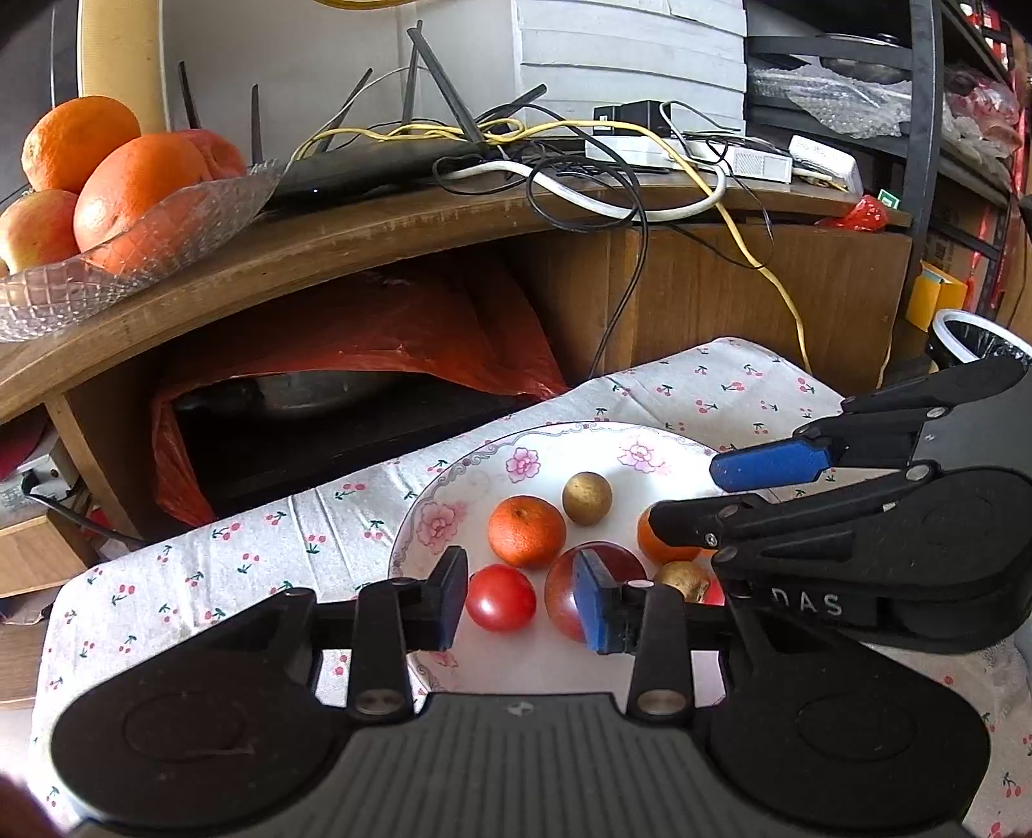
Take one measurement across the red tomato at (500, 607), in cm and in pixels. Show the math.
Real size ≈ 2.7 cm
Endpoints: (496, 632), (508, 565)
Size in the image = √((508 - 496)² + (632 - 565)²) = 68 px
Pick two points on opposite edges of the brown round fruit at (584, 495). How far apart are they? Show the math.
Real size ≈ 2.5 cm
Endpoints: (568, 479), (605, 516)
Size in the image = √((605 - 568)² + (516 - 479)²) = 52 px
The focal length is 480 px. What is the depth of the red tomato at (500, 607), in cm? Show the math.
Depth = focal length · real size / size in the image = 480 · 2.7 / 68 = 19.1 cm
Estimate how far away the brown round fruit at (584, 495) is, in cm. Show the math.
Depth = focal length · real size / size in the image = 480 · 2.5 / 52 = 23.1 cm
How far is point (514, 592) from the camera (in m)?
0.180
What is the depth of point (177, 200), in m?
0.150
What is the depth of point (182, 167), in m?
0.162
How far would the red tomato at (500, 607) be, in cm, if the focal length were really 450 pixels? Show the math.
Depth = focal length · real size / size in the image = 450 · 2.7 / 68 = 17.9 cm
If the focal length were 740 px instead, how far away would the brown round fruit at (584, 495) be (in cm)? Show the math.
Depth = focal length · real size / size in the image = 740 · 2.5 / 52 = 35.6 cm
